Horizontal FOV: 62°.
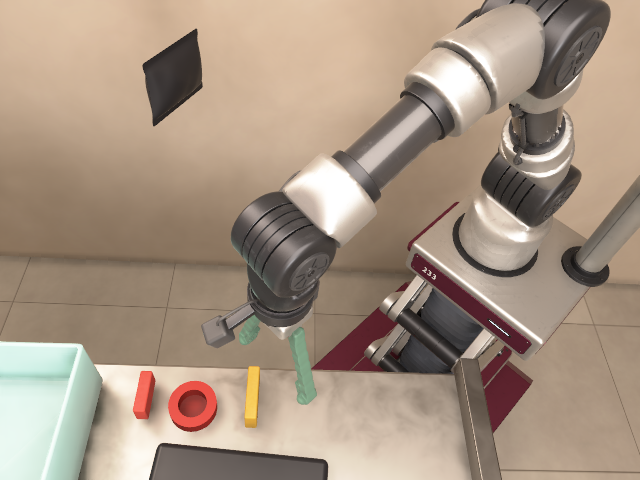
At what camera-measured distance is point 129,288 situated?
202.3cm

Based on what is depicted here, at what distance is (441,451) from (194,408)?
0.43 m

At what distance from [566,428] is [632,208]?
1249 millimetres

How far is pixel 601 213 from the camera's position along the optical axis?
74.14 inches

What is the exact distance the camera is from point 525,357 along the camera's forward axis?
978mm

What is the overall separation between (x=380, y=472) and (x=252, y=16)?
1.04m

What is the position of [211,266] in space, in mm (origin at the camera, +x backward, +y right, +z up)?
(-2116, -428, -105)

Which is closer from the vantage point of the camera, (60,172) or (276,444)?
(276,444)

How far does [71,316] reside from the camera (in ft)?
6.34

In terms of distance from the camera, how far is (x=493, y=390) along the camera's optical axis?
5.529ft

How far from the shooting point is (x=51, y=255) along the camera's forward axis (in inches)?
81.12

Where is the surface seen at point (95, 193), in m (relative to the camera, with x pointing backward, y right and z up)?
(-1.784, -0.747, 0.155)

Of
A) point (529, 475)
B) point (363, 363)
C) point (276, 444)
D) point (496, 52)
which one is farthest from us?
point (529, 475)

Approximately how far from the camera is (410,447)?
91.5 centimetres

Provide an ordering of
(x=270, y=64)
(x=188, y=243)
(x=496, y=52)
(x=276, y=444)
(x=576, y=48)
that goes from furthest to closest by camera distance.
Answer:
(x=188, y=243) > (x=270, y=64) > (x=276, y=444) > (x=576, y=48) > (x=496, y=52)

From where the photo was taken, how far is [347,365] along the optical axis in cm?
169.7

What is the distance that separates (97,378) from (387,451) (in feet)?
1.65

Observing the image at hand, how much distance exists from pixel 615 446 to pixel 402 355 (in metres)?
0.89

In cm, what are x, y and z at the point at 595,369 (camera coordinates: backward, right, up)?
(-199.2, 102.3, -48.1)

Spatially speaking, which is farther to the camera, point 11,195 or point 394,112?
point 11,195

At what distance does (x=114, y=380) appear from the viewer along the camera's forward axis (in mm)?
940

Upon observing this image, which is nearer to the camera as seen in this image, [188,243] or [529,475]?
[529,475]

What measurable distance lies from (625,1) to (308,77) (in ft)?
2.56
